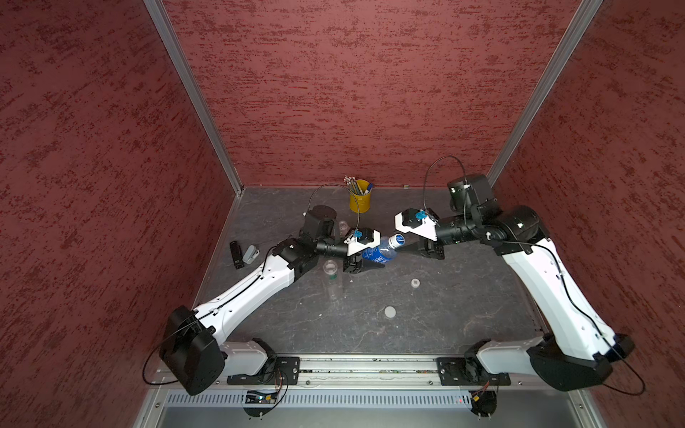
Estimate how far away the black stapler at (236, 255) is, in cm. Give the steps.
Endpoints: (233, 241), (240, 269)
Real span ~ 11.2 cm
Span in the image = sqrt((240 - 233)**2 + (269 - 241)**2) = 29 px
Focal length ~ 260 px
Depth = focal length * real span / span in the image = 260 * 11.2 / 29 = 100.4 cm
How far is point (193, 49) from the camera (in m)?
0.807
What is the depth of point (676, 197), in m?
0.537
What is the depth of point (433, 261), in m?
0.995
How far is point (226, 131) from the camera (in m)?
1.036
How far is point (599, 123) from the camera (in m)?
0.703
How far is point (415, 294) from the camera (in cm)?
91.0
